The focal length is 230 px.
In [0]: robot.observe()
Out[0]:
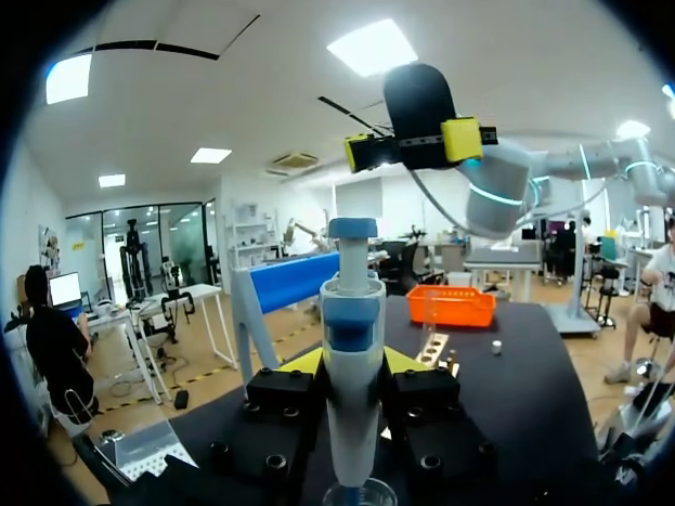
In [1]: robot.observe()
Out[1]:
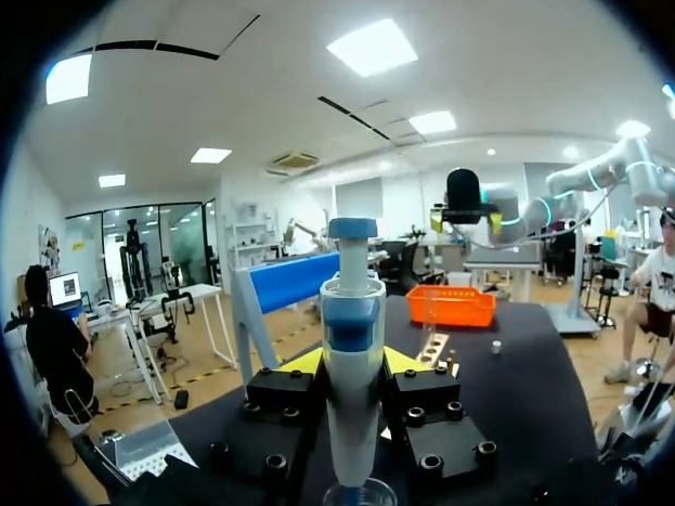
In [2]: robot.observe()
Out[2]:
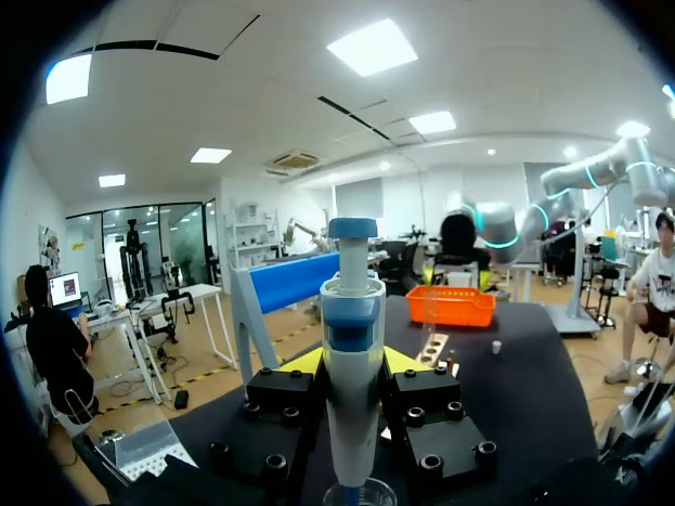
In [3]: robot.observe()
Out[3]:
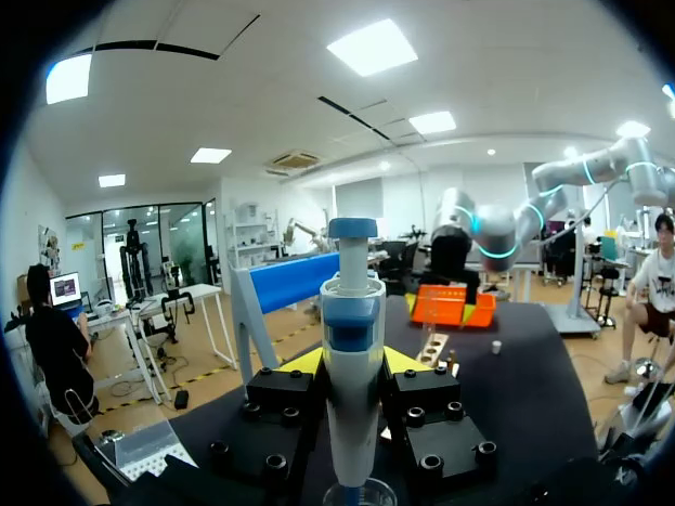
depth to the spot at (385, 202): 5.84 m
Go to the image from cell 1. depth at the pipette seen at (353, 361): 0.09 m
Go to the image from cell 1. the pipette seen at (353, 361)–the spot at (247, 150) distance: 4.06 m
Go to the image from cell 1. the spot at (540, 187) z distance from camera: 3.50 m
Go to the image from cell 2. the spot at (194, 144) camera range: 2.66 m
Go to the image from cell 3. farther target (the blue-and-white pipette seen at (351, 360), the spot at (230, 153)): the spot at (230, 153)
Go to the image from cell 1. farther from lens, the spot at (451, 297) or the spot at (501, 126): the spot at (501, 126)
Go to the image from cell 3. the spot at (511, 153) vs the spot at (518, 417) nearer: the spot at (518, 417)
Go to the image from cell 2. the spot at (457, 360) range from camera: 0.44 m
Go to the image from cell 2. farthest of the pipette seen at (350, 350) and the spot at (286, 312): the spot at (286, 312)
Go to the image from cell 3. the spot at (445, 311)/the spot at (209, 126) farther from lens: the spot at (209, 126)
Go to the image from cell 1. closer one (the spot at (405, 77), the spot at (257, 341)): the spot at (257, 341)
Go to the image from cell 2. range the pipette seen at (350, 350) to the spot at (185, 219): 6.27 m
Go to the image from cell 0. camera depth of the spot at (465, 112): 2.32 m
